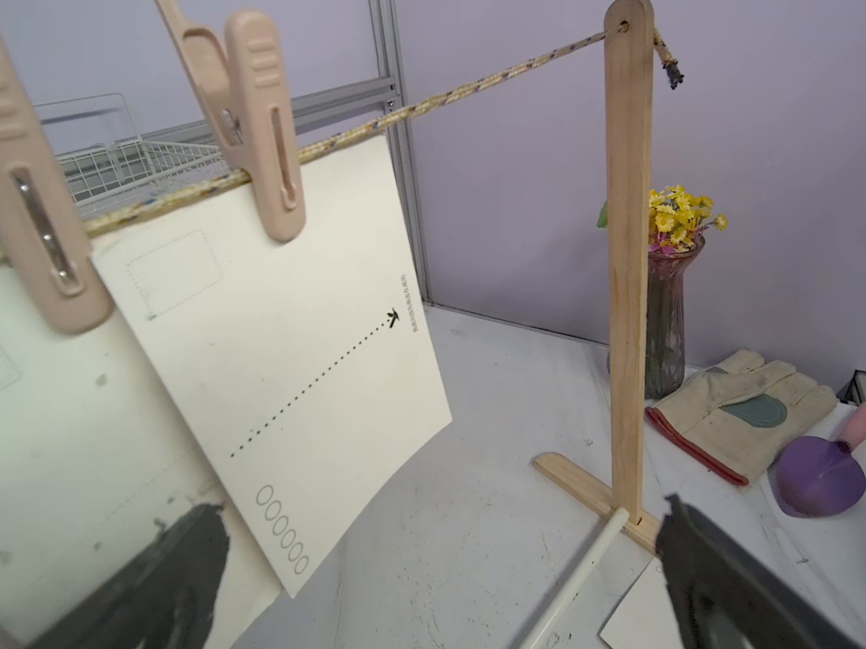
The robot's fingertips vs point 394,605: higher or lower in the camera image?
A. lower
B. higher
B. higher
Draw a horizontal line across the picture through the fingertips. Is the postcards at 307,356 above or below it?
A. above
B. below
A. above
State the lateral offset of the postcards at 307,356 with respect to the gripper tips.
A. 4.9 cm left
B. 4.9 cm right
A. 4.9 cm left
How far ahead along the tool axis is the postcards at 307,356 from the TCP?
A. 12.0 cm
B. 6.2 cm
B. 6.2 cm
